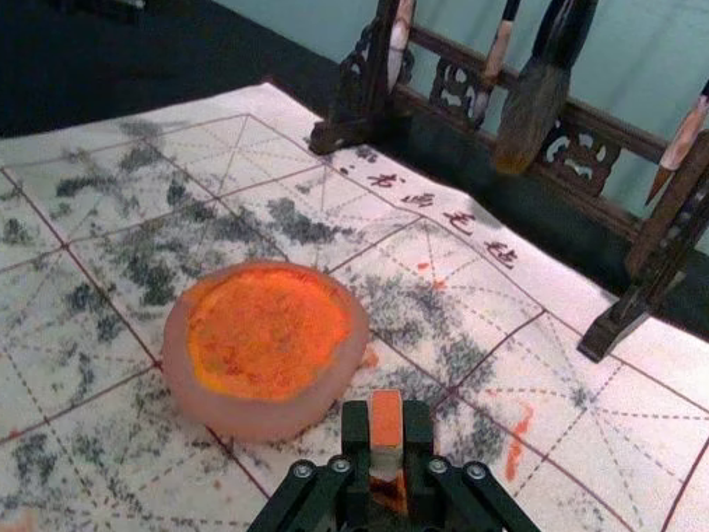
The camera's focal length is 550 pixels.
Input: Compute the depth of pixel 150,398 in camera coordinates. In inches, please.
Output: 9.7 inches
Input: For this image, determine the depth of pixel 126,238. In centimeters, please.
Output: 32.4 centimeters
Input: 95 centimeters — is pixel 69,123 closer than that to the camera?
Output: yep
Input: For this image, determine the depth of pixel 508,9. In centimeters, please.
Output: 31.6 centimeters
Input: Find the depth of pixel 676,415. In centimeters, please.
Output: 28.0 centimeters
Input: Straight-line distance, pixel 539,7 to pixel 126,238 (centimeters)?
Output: 36.3 centimeters
